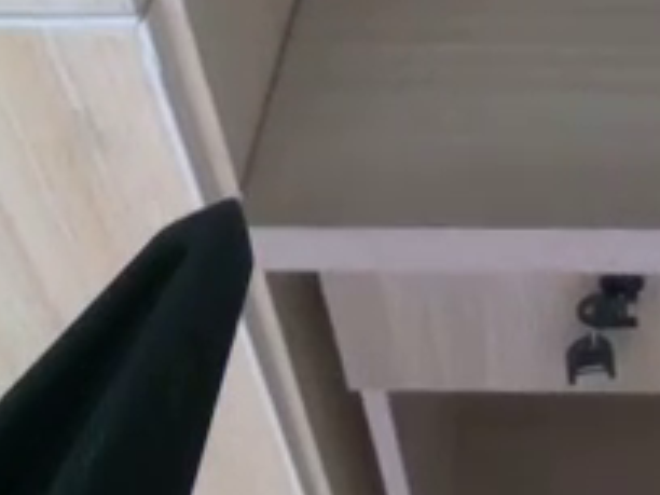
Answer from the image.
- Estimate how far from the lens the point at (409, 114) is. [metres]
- 0.525 metres.
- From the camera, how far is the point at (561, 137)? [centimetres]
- 50.0 centimetres.
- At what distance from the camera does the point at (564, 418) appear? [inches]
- 40.8 inches.
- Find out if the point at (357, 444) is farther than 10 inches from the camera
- Yep.
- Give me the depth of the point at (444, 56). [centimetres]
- 54.9 centimetres.
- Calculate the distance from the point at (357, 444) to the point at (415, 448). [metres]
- 0.039 metres.
